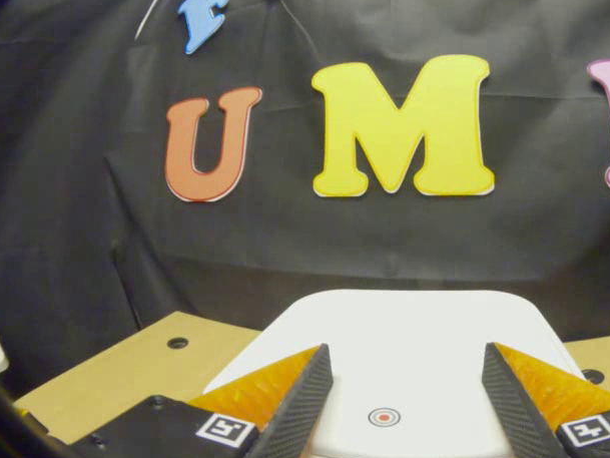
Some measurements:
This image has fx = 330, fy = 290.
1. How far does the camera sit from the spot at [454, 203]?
54.0 cm
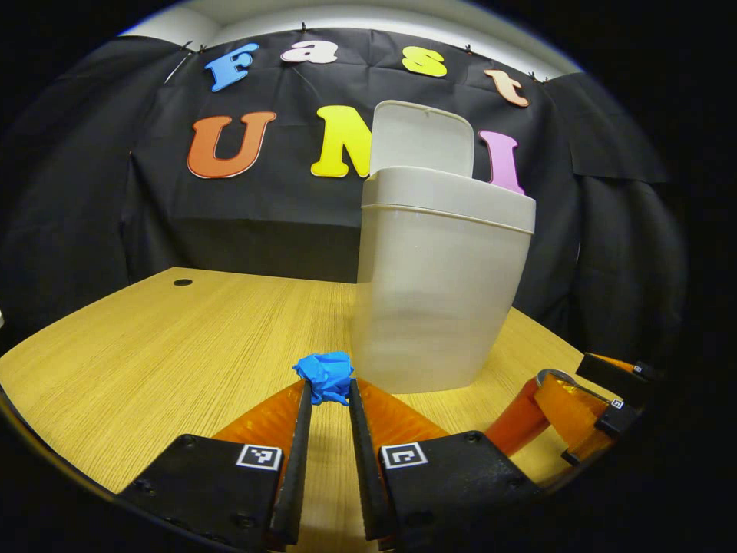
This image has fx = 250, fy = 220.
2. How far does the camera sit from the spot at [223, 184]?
56.5 cm
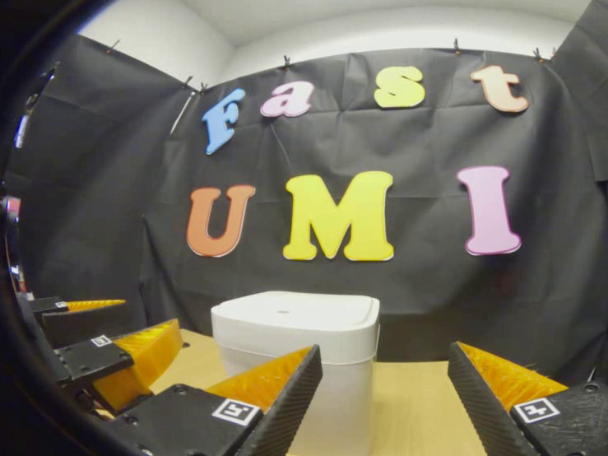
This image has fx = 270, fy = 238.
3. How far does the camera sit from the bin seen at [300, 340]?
25.8 cm
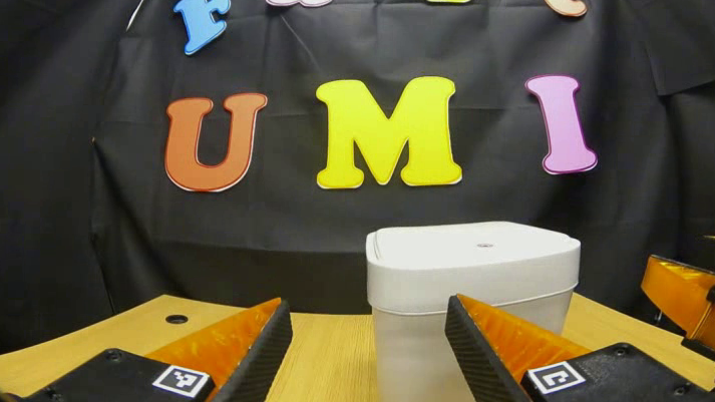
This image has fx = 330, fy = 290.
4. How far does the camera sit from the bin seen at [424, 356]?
21.9 cm
